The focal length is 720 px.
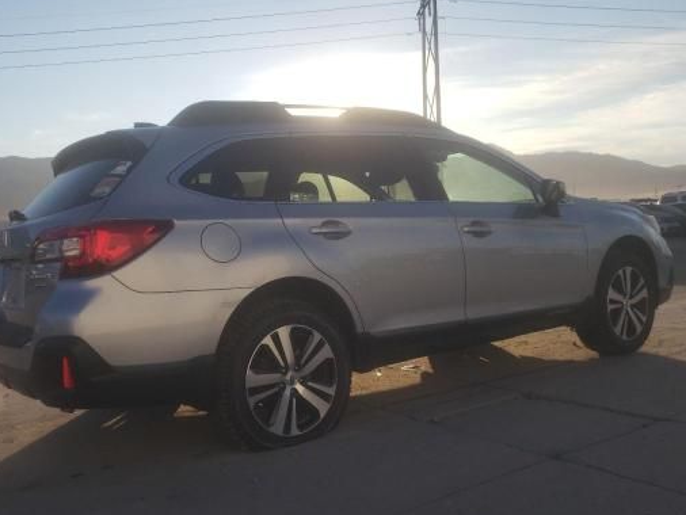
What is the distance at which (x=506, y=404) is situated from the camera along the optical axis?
14.5 feet

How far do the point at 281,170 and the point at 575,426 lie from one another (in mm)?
2119

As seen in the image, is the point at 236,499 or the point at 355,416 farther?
the point at 355,416

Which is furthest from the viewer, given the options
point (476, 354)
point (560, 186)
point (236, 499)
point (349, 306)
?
point (476, 354)

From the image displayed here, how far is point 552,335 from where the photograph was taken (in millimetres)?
6672

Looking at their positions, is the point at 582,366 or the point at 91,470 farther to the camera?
the point at 582,366

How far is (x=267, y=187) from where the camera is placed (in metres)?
3.85

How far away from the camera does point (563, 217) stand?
519 cm

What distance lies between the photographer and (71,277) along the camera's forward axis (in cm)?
320

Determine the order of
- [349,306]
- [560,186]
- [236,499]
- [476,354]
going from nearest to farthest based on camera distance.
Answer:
1. [236,499]
2. [349,306]
3. [560,186]
4. [476,354]

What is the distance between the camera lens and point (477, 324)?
454cm

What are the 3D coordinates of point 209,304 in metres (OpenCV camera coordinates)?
(-0.64, 0.22, 3.42)

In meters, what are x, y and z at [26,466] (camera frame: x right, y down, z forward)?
(-1.70, 1.12, 3.78)

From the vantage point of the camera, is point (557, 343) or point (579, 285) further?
point (557, 343)

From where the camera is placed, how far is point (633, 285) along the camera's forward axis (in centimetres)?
560

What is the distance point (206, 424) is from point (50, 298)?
1.45 m

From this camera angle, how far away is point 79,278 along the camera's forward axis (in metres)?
3.20

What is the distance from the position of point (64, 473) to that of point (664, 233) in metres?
30.9

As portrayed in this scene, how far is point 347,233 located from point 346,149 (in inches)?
24.8

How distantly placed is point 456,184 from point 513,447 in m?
1.84

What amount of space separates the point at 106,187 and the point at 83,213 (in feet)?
0.60

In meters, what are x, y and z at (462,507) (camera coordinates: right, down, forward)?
(0.49, 1.02, 2.93)

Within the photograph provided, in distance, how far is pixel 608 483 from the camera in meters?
3.11
